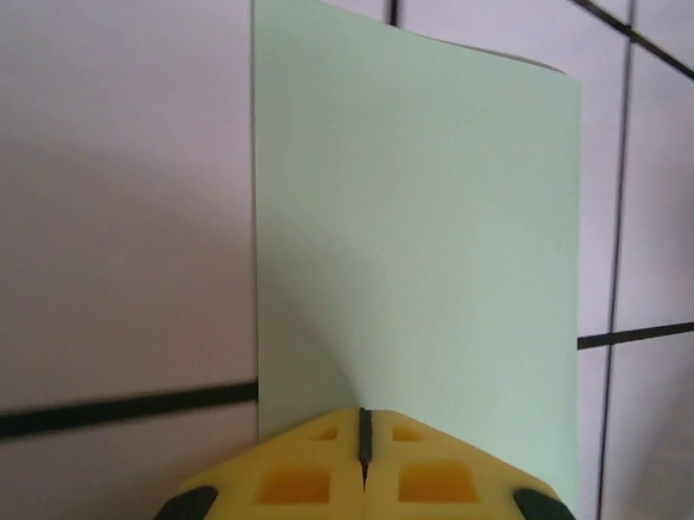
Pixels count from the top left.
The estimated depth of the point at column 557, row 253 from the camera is 0.135 metres.
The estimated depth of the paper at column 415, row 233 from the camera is 0.103 metres.
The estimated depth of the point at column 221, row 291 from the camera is 0.079 metres.
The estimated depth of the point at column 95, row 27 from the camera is 0.067 metres.
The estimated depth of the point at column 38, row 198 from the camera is 0.064 metres.
